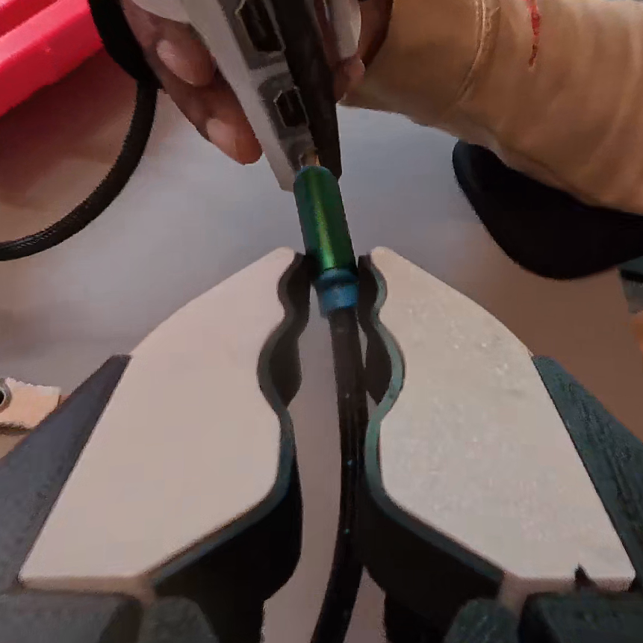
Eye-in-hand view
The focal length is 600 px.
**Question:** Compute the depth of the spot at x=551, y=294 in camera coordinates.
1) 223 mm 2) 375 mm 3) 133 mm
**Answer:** 2

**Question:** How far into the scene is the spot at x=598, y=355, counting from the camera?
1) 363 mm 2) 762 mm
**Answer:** 1

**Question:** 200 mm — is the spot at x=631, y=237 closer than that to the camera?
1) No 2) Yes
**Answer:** 1

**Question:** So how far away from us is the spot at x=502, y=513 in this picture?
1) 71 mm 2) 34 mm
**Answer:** 1

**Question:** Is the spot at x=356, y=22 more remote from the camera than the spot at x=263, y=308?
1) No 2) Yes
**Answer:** 2

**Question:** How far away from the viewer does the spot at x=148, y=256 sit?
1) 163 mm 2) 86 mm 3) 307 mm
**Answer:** 3

